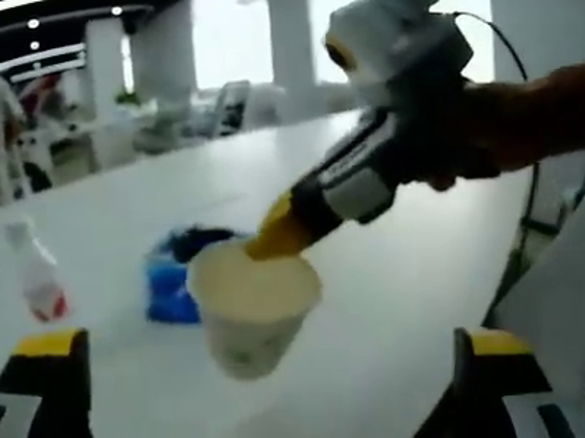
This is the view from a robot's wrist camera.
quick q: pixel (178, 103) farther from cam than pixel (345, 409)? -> yep
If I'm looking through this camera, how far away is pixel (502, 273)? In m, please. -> 0.386 m
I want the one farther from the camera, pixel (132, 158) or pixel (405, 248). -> pixel (132, 158)
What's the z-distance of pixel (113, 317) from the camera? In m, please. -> 0.346 m
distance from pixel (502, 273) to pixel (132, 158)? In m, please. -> 3.182 m
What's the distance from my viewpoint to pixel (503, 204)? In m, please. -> 0.591 m
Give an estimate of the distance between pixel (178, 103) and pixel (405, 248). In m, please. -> 2.982 m
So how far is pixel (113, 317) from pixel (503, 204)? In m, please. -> 0.771 m
